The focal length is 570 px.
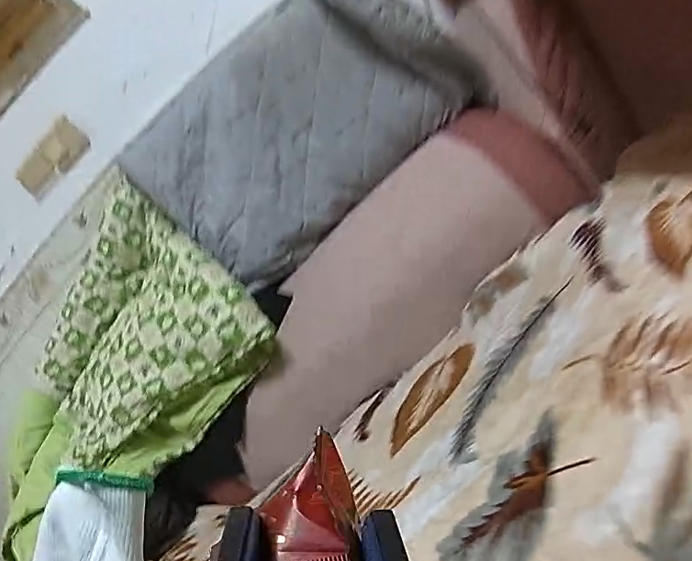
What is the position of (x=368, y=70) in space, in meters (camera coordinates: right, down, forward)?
(0.042, -0.362, 0.920)

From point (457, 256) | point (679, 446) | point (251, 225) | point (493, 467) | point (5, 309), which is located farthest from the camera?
point (5, 309)

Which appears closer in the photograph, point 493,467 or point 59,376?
point 493,467

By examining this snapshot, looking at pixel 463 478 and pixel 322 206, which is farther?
pixel 322 206

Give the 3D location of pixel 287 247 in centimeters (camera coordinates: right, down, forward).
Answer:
(-9.3, -5.5, 90.8)

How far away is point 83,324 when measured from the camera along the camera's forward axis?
0.990 m

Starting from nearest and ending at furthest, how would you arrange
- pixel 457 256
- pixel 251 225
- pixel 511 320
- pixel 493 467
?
pixel 493 467 < pixel 511 320 < pixel 457 256 < pixel 251 225

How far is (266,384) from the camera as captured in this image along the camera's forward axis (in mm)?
841

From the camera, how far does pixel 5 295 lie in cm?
107.6

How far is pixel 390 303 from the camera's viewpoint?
82.6 cm

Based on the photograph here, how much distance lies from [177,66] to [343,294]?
59.2cm

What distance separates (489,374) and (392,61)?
0.578m

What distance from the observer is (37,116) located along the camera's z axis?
1.025m

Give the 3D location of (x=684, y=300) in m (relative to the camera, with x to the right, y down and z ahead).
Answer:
(0.301, 0.005, 0.438)

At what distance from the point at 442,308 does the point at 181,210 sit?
0.465 metres

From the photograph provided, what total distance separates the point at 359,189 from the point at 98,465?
0.633 m

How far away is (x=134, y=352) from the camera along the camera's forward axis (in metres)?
0.862

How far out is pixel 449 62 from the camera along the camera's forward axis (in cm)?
89.3

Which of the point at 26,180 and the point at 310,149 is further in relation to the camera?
the point at 26,180

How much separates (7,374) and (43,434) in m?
0.233

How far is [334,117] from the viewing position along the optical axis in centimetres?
92.4

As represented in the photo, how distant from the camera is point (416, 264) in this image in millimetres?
827

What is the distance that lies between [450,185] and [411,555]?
22.17 inches
